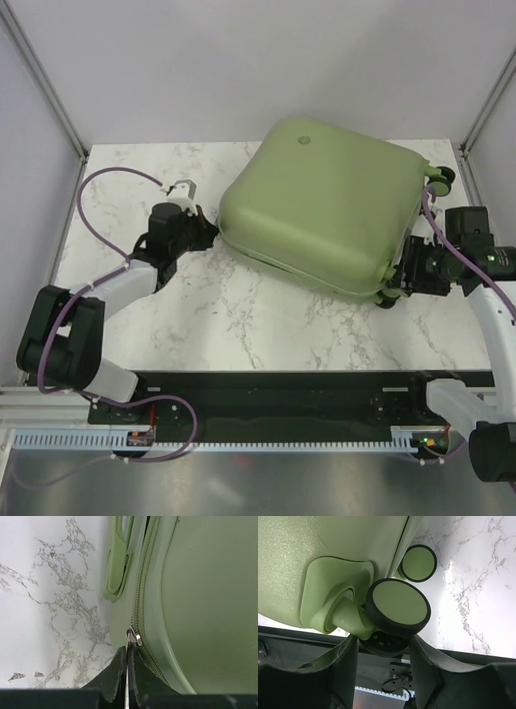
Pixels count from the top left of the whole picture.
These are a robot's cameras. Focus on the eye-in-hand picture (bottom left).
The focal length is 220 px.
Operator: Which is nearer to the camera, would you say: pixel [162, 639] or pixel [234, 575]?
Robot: pixel [234, 575]
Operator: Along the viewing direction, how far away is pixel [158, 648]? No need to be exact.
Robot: 13 centimetres
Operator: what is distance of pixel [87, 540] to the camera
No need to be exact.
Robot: 27 centimetres
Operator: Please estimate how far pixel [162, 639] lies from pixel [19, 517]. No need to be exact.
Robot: 22 centimetres
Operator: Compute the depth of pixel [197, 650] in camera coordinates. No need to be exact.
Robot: 11 centimetres
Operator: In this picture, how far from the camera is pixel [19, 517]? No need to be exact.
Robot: 25 centimetres
